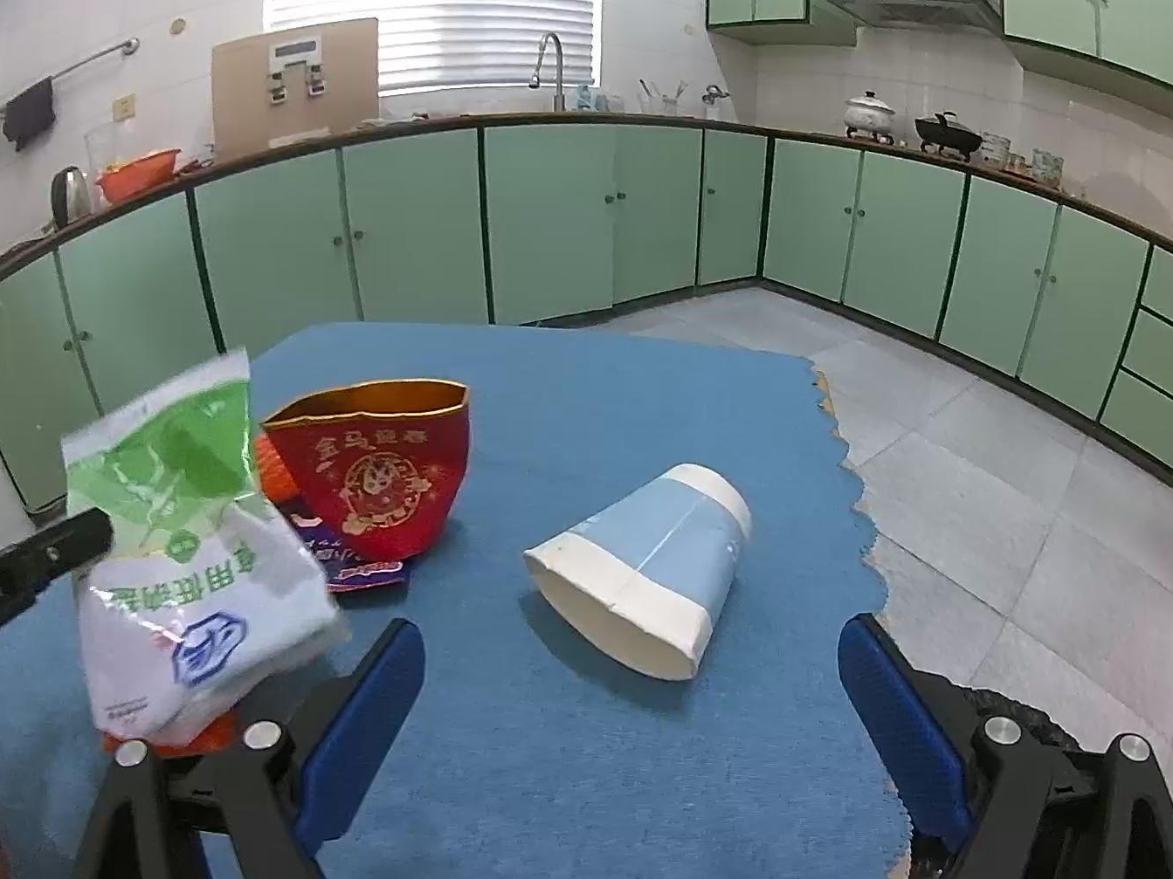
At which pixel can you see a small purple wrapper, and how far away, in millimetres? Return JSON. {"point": [362, 569], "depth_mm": 229}
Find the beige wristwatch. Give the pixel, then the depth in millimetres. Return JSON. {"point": null, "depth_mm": null}
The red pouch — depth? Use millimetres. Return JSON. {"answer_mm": 232}
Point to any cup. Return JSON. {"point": [641, 573]}
